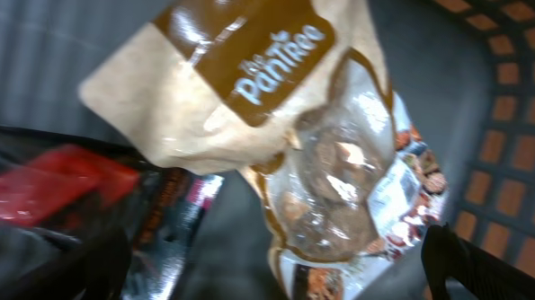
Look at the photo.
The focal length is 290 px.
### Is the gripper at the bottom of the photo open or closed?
The gripper is open.

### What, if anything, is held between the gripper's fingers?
Nothing

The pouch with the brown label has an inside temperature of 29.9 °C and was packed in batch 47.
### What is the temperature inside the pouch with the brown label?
29.9 °C

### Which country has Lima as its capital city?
Lima is the capital city of Peru.

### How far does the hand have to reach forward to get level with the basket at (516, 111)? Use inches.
5.3

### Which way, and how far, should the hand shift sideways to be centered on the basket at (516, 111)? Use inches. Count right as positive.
+7.1

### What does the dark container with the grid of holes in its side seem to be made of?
Plastic

